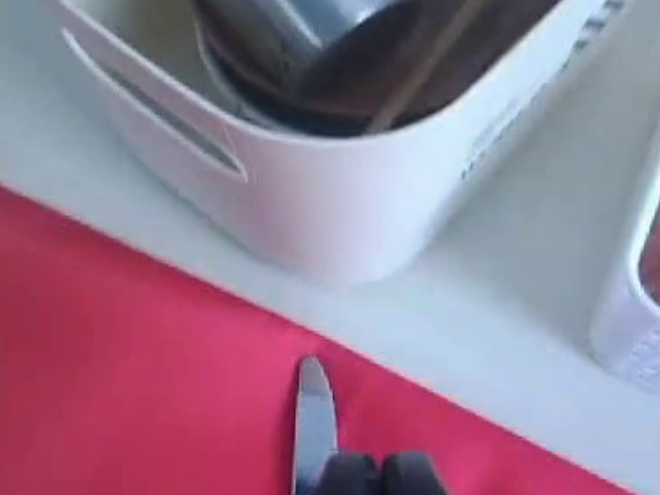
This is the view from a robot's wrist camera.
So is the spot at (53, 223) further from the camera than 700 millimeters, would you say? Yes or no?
no
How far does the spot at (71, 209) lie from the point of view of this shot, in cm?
It's roughly 38.6 centimeters from the lens.
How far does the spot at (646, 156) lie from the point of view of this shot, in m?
That's 0.389 meters.
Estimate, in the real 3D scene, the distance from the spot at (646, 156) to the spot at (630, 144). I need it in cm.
Estimated: 1.0 centimeters.
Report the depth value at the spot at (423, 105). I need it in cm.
Maybe 31.6 centimeters.
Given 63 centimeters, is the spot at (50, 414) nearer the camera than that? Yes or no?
yes
